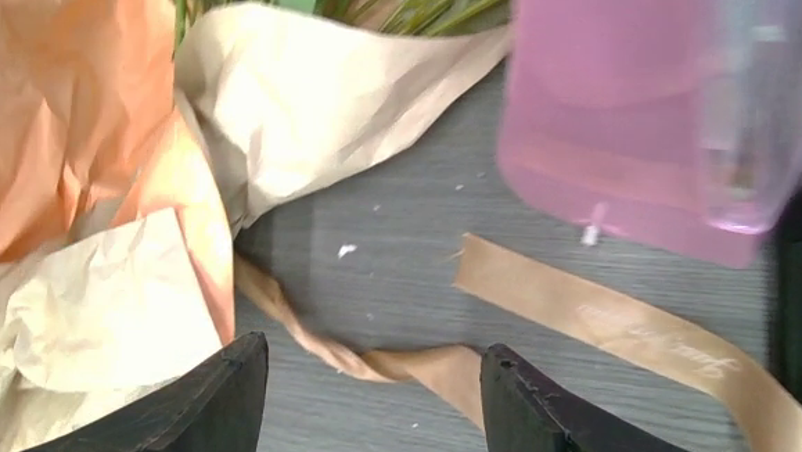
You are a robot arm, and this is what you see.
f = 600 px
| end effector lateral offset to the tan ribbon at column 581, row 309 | Right by 0.091 meters. |
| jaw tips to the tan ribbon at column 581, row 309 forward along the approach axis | 0.080 meters. |
